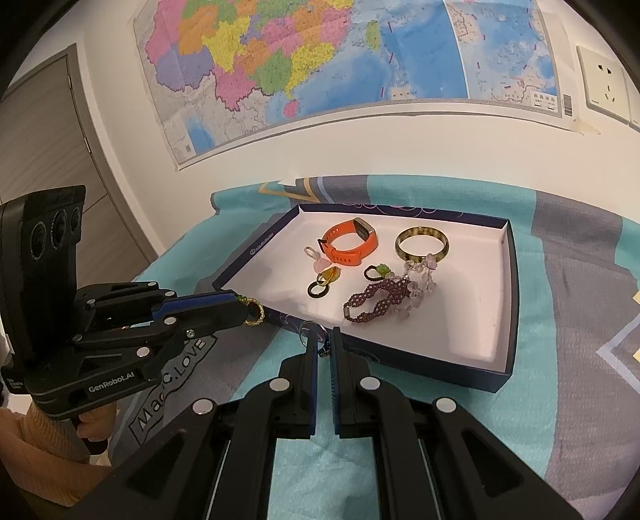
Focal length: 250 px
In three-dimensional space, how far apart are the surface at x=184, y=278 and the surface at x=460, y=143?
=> 45.9 centimetres
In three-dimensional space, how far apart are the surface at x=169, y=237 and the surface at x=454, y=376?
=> 130.6 centimetres
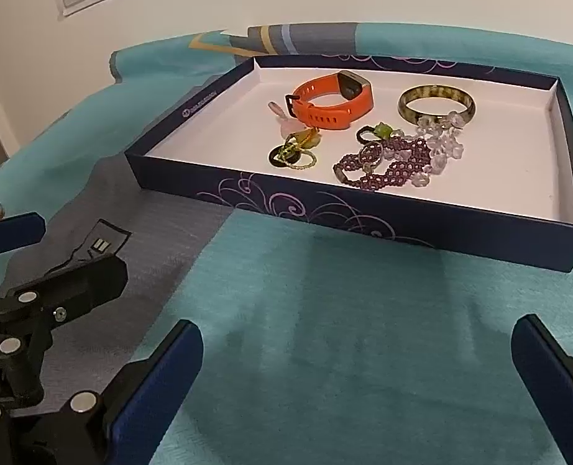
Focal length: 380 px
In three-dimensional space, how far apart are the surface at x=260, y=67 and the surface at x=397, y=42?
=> 14.5 centimetres
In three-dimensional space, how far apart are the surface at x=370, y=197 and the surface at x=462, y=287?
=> 6.1 centimetres
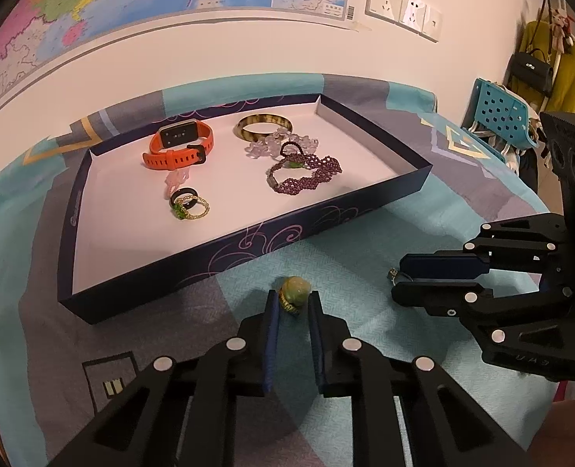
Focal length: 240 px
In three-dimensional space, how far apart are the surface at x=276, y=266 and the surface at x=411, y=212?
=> 12.8 centimetres
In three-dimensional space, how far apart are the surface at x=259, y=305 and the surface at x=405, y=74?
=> 56.5 centimetres
